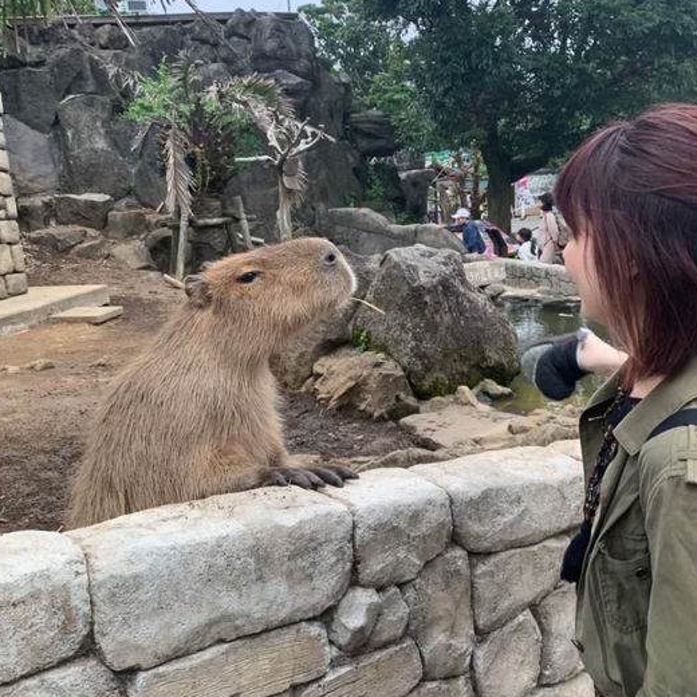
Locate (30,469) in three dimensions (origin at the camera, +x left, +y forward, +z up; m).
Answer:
(1.45, 3.75, -0.55)

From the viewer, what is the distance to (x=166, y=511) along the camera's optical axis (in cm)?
178

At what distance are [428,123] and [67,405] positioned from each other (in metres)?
15.3

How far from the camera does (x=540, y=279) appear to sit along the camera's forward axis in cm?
1164

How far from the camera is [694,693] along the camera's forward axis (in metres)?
1.04

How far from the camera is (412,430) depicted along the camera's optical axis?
4342mm

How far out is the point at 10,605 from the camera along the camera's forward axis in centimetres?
143

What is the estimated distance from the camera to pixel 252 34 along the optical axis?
21.3m

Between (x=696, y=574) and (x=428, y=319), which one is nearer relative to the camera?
(x=696, y=574)

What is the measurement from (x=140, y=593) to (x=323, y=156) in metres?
21.4

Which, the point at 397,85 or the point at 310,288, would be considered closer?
the point at 310,288

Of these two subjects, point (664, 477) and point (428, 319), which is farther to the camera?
point (428, 319)

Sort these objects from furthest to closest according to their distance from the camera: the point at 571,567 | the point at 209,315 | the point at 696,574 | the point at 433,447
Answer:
the point at 433,447
the point at 209,315
the point at 571,567
the point at 696,574

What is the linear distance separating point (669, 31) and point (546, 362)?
1702 cm

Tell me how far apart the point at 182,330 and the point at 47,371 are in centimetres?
442

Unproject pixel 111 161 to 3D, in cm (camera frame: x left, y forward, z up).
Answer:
(518, 1815, 410)

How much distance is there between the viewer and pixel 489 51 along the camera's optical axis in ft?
55.7

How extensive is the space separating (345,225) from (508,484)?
1737 cm

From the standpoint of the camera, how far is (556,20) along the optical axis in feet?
57.1

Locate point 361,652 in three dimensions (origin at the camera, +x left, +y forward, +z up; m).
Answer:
(-0.03, 1.94, -0.73)

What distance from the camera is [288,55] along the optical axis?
21.3 m

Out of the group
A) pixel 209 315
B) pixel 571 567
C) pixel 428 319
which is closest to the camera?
pixel 571 567

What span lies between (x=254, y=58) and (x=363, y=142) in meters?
3.87
